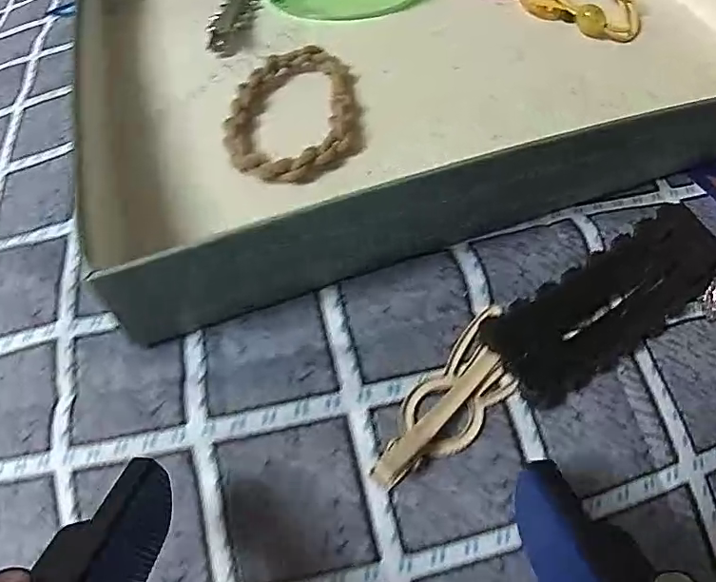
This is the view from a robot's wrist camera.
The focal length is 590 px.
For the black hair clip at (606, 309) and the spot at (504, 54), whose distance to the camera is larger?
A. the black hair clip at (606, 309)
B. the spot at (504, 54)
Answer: B. the spot at (504, 54)
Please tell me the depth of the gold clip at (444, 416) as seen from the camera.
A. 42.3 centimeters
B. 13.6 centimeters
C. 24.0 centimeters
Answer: B. 13.6 centimeters
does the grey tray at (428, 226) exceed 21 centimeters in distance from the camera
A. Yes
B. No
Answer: B. No
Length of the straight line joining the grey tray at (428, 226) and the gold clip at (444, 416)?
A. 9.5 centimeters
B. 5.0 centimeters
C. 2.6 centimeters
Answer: B. 5.0 centimeters
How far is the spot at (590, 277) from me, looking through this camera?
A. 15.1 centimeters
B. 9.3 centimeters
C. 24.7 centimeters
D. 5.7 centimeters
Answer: A. 15.1 centimeters
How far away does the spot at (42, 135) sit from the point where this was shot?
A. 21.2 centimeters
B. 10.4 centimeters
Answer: A. 21.2 centimeters
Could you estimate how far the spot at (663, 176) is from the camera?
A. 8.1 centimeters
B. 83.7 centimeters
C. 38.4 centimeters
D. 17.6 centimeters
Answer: D. 17.6 centimeters
